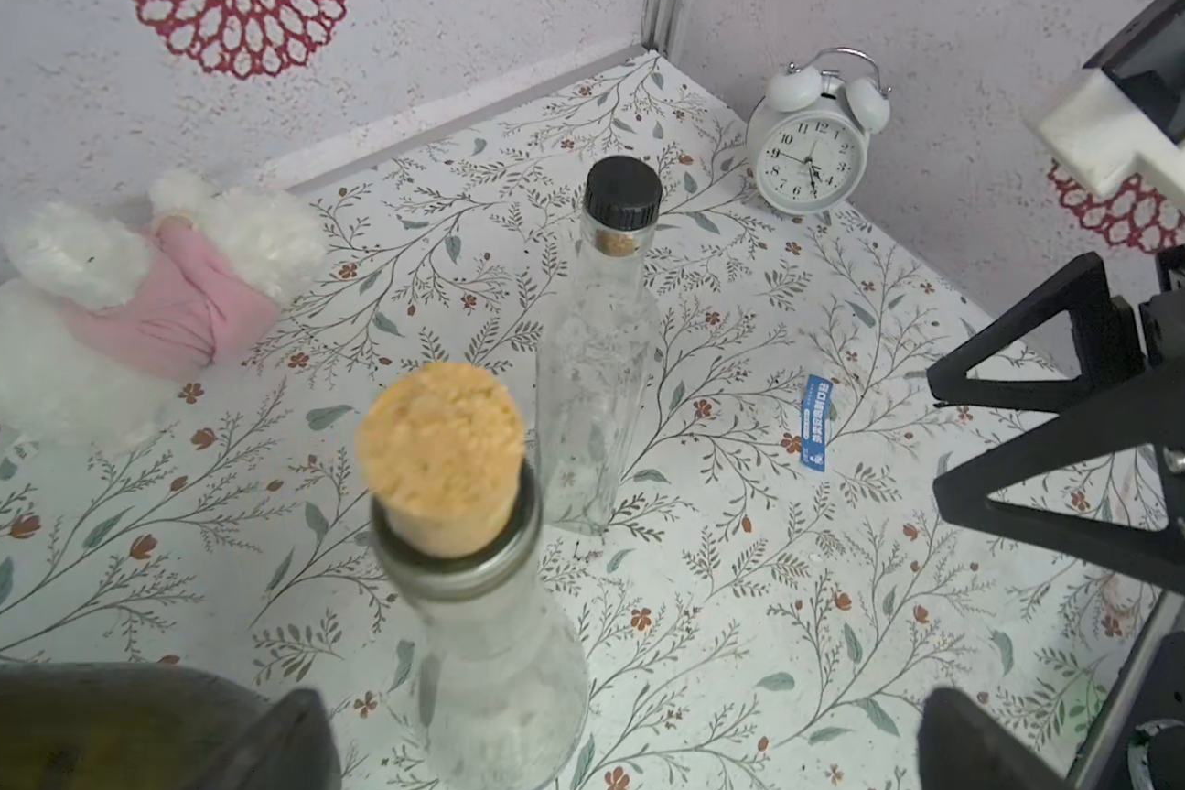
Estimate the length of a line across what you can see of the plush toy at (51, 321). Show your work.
Real span ≈ 13.4 cm
Edge pixels: (25, 216), (82, 441)
Apparent span = √((82 - 25)² + (441 - 216)²) = 232 px
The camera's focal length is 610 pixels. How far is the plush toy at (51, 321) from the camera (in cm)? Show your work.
Distance = focal length × real span / apparent span = 610 × 13.4 / 232 = 35.2 cm
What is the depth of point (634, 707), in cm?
37.2
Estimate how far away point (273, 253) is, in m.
0.41
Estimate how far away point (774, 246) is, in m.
0.60
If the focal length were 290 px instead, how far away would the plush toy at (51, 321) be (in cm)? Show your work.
Distance = focal length × real span / apparent span = 290 × 13.4 / 232 = 16.8 cm
